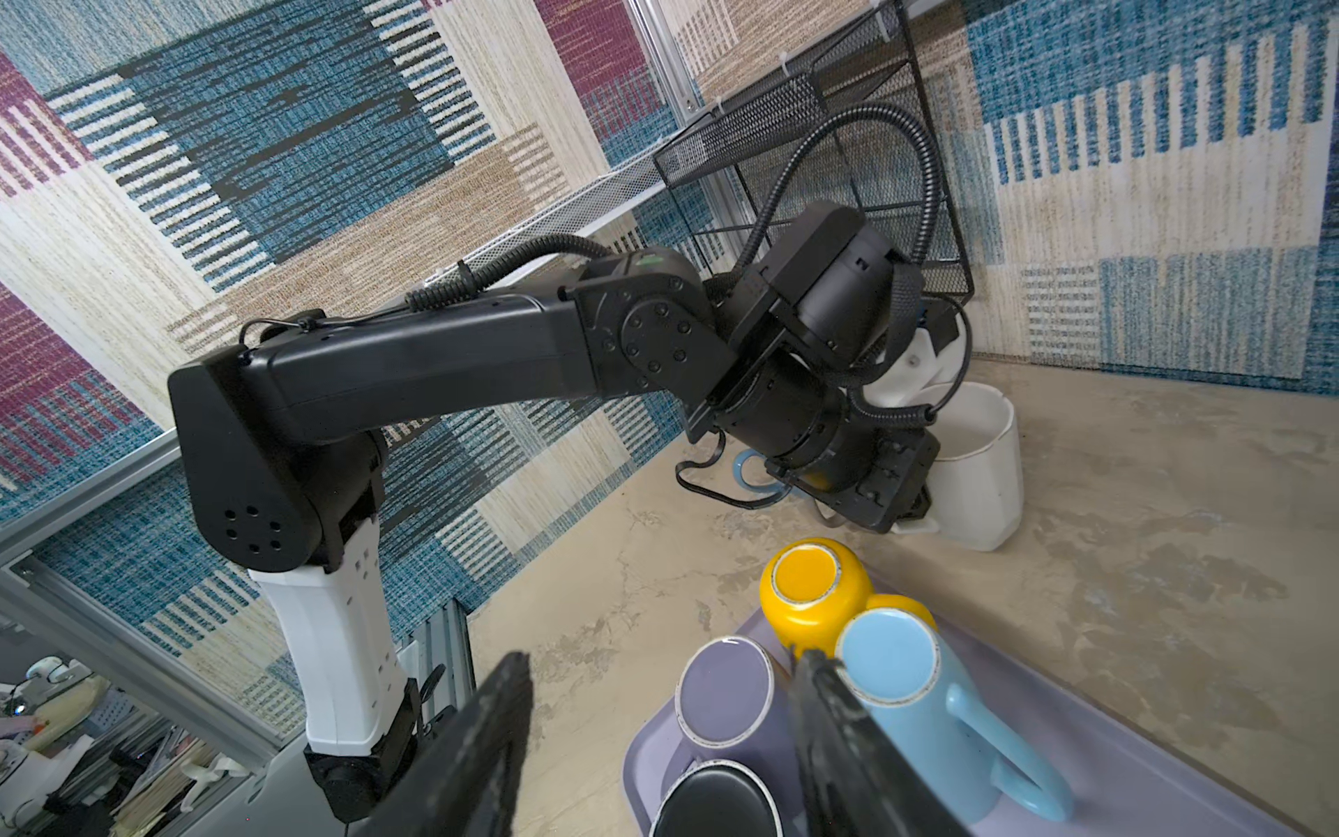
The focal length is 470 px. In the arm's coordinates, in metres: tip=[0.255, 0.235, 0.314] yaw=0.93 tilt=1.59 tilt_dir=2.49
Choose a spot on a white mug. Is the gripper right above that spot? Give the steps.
White mug: at (975, 471)
Where the gripper would land: below the image
Offset right in the image ~ 0.158 m
Offset up in the image ~ 0.214 m
Image right, in the arm's axes = (cos(yaw), sin(yaw)) = (cos(0.93), sin(0.93)) = (0.598, 0.802)
Image up, in the arm's axes = (-sin(yaw), cos(yaw)) = (-0.802, 0.598)
Move = offset right * image right + offset up * image up = 0.158 * (0.598, 0.802) + 0.214 * (-0.802, 0.598) = (-0.077, 0.255) m
Target = tip + move = (0.255, 0.235) + (-0.077, 0.255) = (0.178, 0.490) m
Length of the move = sqrt((-0.077)**2 + 0.255**2) = 0.266 m
Lined up (within 0.02 m)? 0.266 >= 0.02, so no
